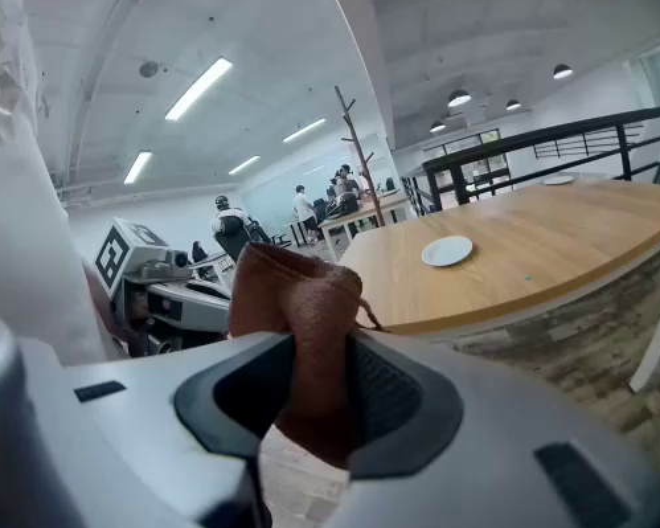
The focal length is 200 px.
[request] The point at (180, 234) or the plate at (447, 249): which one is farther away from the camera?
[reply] the point at (180, 234)
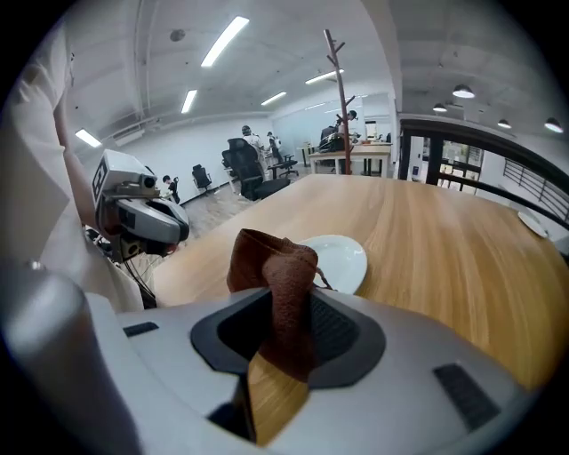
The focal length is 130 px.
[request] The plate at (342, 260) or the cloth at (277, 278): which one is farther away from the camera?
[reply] the plate
